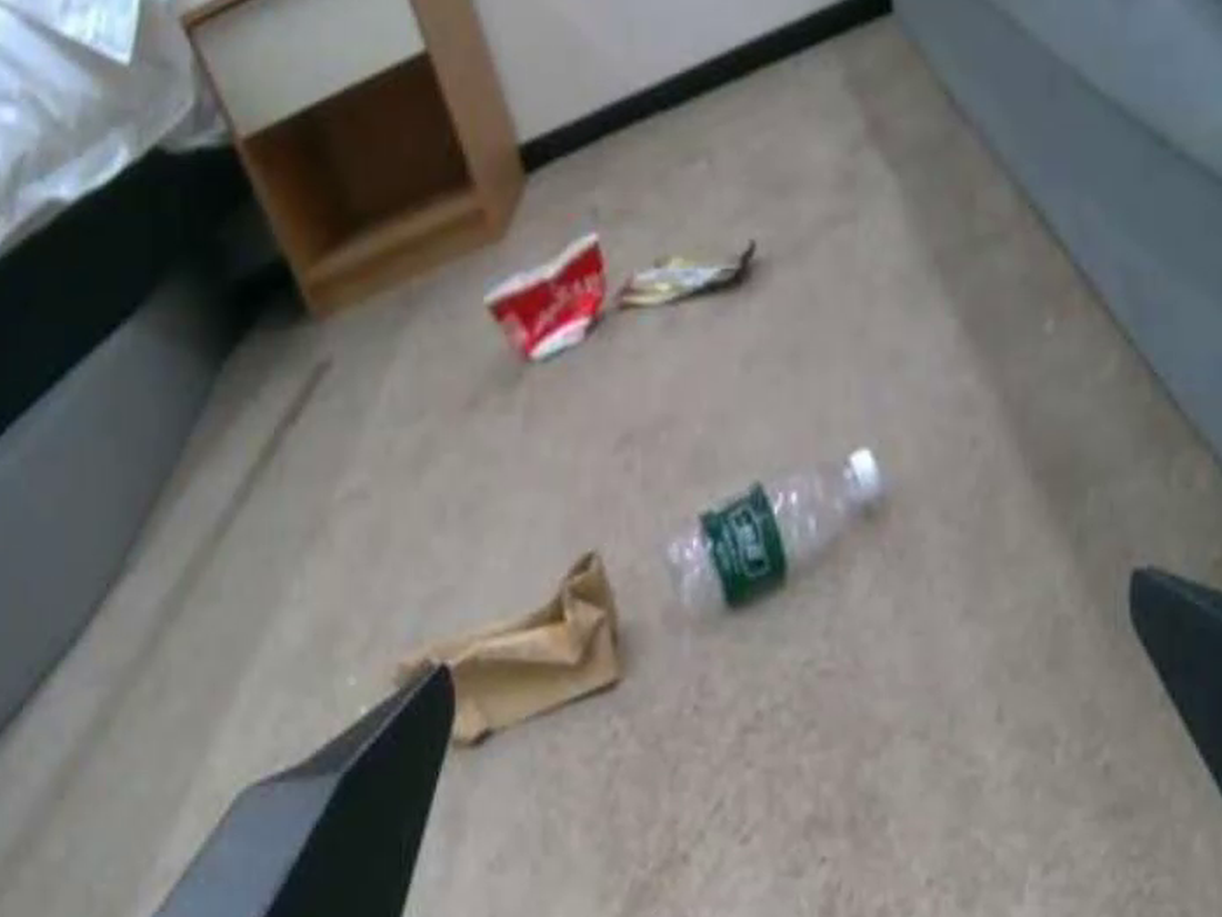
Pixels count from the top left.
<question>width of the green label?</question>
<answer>A gripper closing on the green label needs an opening of about 5.2 cm.</answer>
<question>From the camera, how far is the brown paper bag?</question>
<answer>Relative to the camera, the brown paper bag sits at a depth of 65.7 cm.</answer>
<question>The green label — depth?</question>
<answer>Seen from the camera, the green label lies at a depth of 64.9 cm.</answer>
